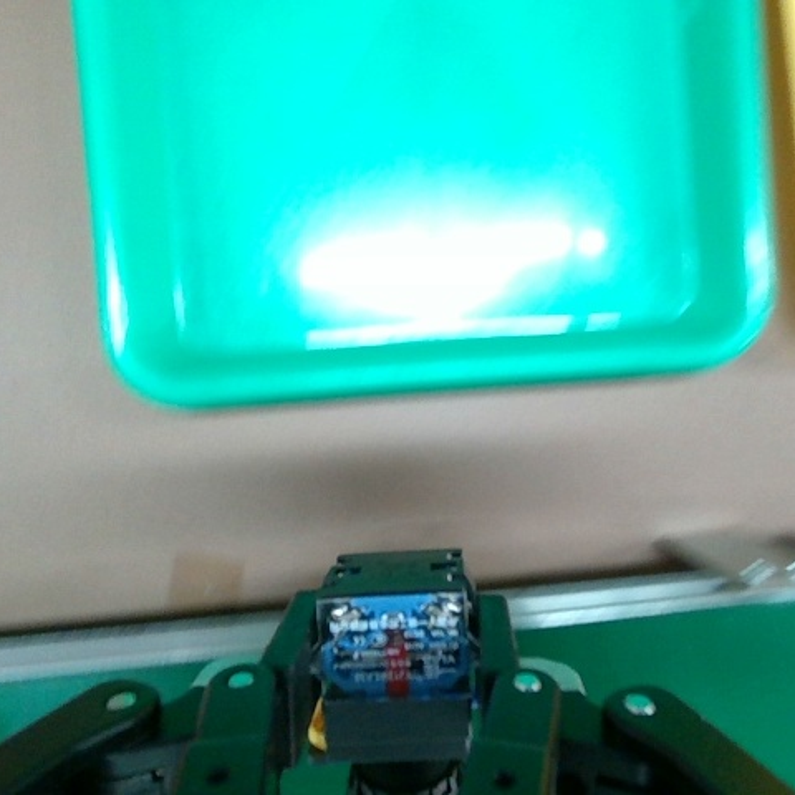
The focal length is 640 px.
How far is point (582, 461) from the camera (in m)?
0.269
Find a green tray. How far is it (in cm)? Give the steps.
Pixel: (366, 197)
Edge pixels: (92, 205), (767, 172)
Span in pixels = sqrt((767 - 92)^2 + (205 - 172)^2) = 676 px
Real span: about 25.3 cm
Depth = focal length * real span / span in pixels = 640 * 25.3 / 676 = 24.0 cm
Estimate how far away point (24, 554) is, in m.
0.263
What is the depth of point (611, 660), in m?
0.200
